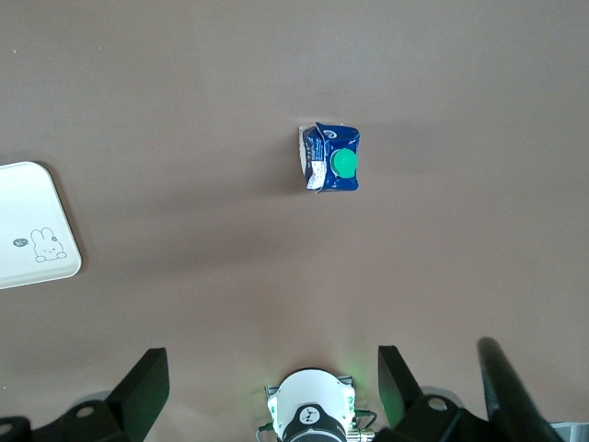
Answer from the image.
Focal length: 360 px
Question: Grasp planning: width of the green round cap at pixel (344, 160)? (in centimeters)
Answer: For the green round cap at pixel (344, 160), the width is 3.0 cm.

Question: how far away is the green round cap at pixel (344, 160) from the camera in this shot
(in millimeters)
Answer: The range from the camera to the green round cap at pixel (344, 160) is 428 mm.

